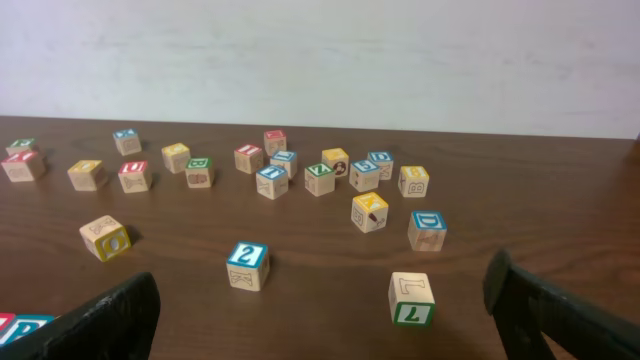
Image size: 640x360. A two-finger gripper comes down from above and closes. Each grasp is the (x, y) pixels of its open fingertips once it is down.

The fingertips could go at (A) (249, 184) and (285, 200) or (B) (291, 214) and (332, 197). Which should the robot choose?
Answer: A

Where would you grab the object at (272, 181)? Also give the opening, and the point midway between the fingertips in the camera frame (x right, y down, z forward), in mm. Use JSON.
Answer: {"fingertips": [[256, 196], [291, 181]], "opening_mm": 56, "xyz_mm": [-55, 13, 423]}

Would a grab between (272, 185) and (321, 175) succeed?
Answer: No

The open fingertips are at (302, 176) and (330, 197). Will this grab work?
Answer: Yes

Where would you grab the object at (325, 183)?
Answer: [[299, 175], [339, 197]]

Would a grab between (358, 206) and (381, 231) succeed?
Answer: Yes

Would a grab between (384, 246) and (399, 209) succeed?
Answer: No

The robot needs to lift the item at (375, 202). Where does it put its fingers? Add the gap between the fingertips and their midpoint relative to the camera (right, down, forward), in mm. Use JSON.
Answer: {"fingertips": [[338, 225], [391, 207]], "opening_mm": 75, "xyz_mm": [57, 44, 379]}

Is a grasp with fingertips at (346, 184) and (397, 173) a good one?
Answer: Yes

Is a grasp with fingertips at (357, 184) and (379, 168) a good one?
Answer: No

